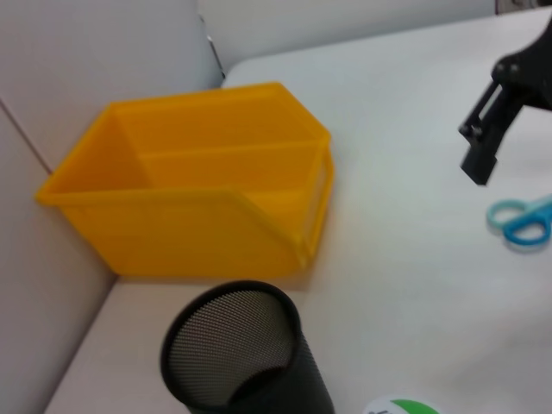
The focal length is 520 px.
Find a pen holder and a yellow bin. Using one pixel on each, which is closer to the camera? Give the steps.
Pen holder: at (236, 355), depth ≈ 35.6 cm
Yellow bin: at (219, 159), depth ≈ 52.7 cm
Comparison: 35.6 < 52.7
Closer: pen holder
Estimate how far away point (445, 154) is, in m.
0.51
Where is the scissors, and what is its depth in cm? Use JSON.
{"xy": [533, 211], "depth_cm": 41.8}
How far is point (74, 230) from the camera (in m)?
0.48
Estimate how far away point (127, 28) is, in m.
0.59
